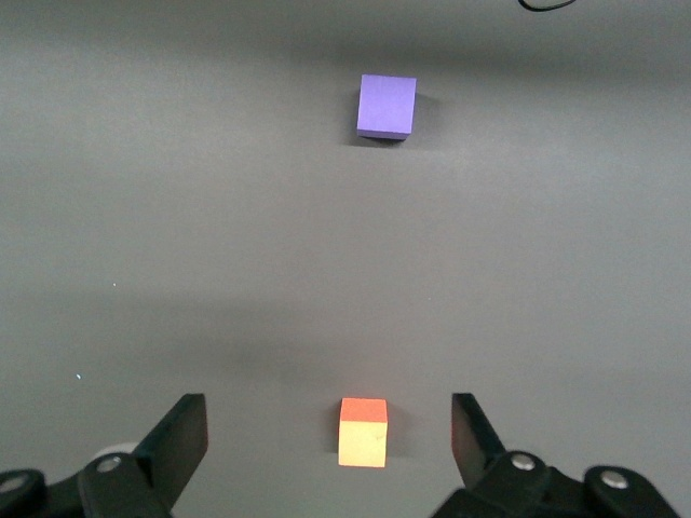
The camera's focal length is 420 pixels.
How far does the orange block at (364, 432) lie from the point of view of this shot?
A. 25.2 centimeters B. 52.7 centimeters C. 110.0 centimeters D. 229.6 centimeters
Answer: B
Looking at this photo, would you say the purple block at (388, 105) is nearer to the camera than the spot at pixel (114, 283)?
A. Yes B. No
Answer: A
Camera distance of the spot at pixel (384, 100)?
A. 23.0 centimeters B. 46.4 centimeters
Answer: B
Please report the distance between the lens and the spot at pixel (64, 365).
A. 102.1 centimeters B. 59.6 centimeters
Answer: B
